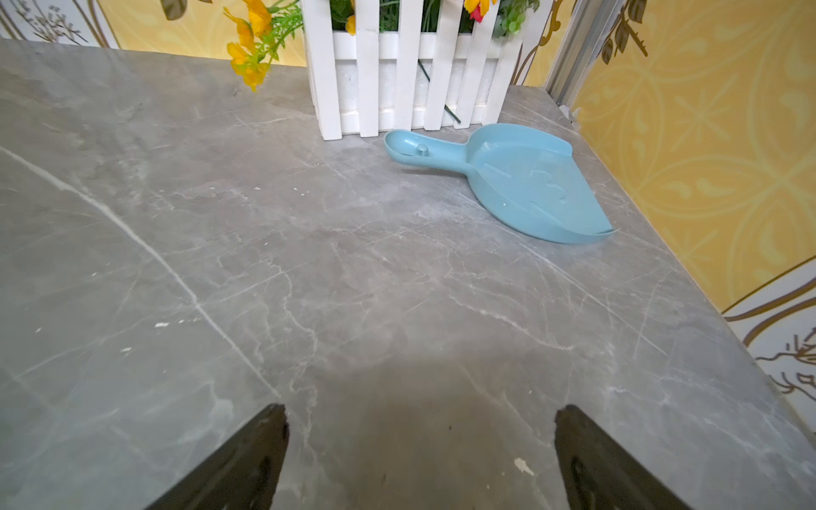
Give me the fingertip distance to the blue dustpan located at (525, 190). In centimetres, please.
=> 23.2 cm.
Hand frame: the white fence planter located at (398, 88)'s up/down offset from the tool axis, in centimetres?
=> Up: 10.0 cm.
Is the white fence planter located at (398, 88) positioned to the left or right of the gripper in this frame?
=> Left.
tcp to the white fence planter located at (398, 88) along the approach axis, how far
In centimetres, please.
=> 24.9 cm.
